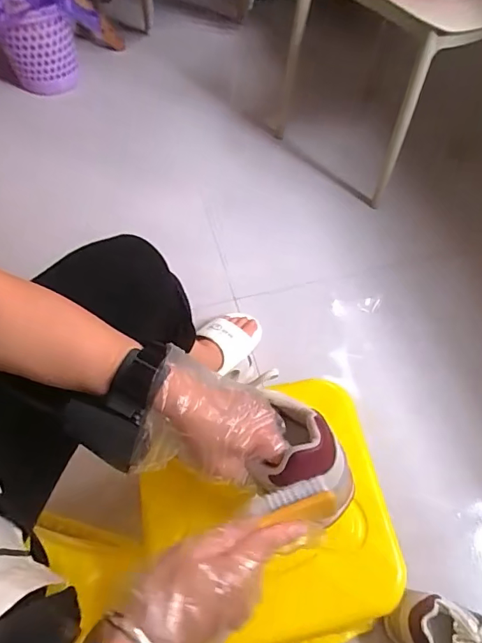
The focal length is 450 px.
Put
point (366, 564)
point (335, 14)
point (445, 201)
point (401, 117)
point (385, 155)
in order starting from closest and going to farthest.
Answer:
point (366, 564) → point (335, 14) → point (401, 117) → point (385, 155) → point (445, 201)

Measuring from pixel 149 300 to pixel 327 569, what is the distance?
0.36m

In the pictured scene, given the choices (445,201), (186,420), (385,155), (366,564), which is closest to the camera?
(186,420)

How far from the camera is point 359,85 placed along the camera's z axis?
1.13 meters

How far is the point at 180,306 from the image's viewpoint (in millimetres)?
580

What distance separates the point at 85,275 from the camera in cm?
55.8

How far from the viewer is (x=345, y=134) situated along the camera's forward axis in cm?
126.2

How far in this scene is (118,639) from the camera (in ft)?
0.93

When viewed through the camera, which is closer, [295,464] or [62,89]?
[295,464]

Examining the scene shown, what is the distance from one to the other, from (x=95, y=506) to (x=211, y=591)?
46.3 centimetres

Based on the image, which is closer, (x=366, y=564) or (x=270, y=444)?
(x=270, y=444)

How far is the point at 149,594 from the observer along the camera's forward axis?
0.967 feet

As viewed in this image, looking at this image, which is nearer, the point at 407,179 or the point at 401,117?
the point at 401,117

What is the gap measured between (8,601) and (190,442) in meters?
0.16

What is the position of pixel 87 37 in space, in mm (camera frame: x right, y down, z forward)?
(-470, -882, 1466)

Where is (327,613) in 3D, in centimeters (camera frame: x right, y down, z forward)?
(8.4, 28.1, 42.9)

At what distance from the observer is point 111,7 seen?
5.063ft

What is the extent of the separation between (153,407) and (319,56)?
1.11m

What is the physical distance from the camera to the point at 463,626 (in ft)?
1.90

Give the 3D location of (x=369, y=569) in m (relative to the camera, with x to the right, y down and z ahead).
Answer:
(0.132, 0.252, 0.451)

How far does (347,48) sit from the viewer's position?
3.467ft

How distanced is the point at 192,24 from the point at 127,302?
1260mm

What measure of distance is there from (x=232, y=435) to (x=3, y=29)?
1.28 meters
